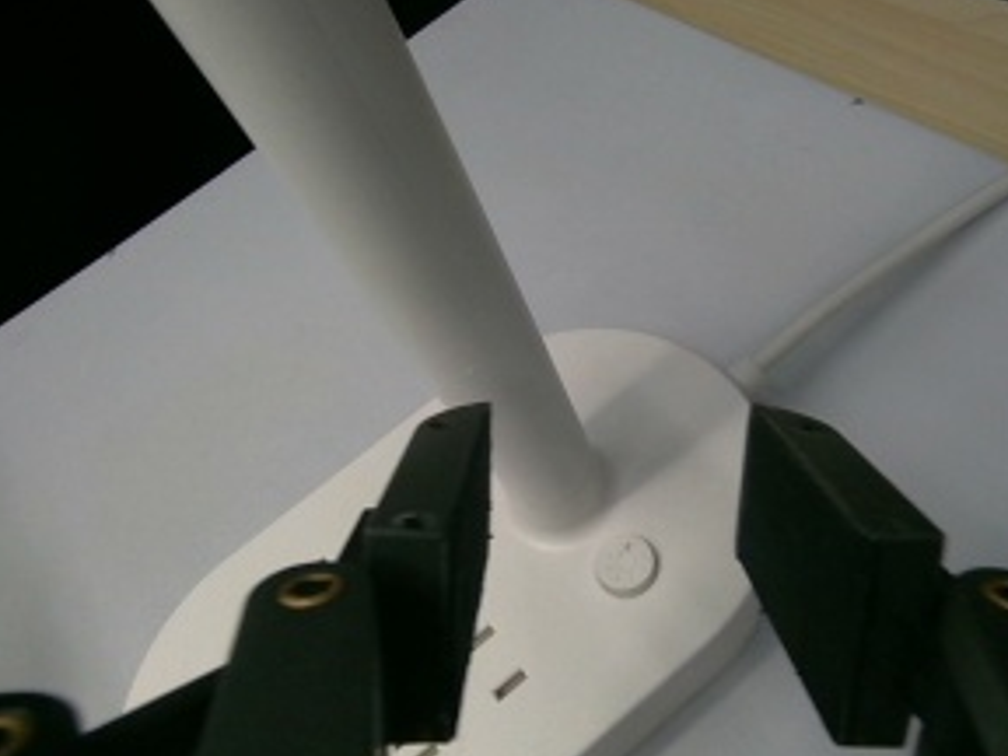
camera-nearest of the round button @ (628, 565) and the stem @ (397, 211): the stem
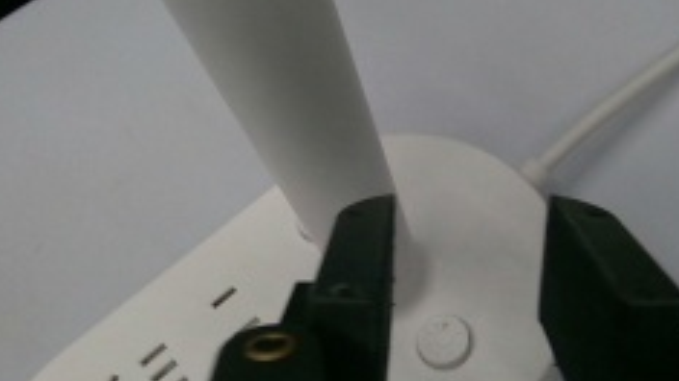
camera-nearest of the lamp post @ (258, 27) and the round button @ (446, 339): the lamp post
